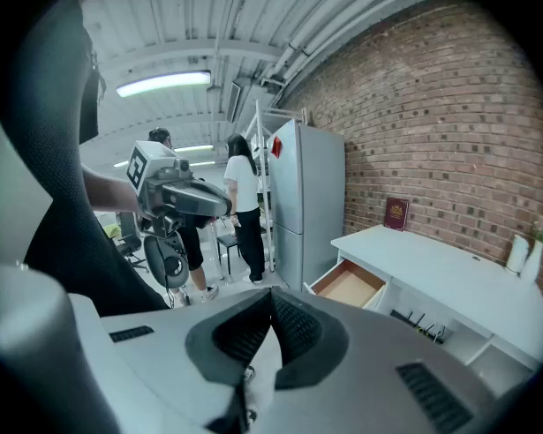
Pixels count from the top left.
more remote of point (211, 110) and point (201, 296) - point (211, 110)
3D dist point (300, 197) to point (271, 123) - 117.3 cm
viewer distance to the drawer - 66.6 cm
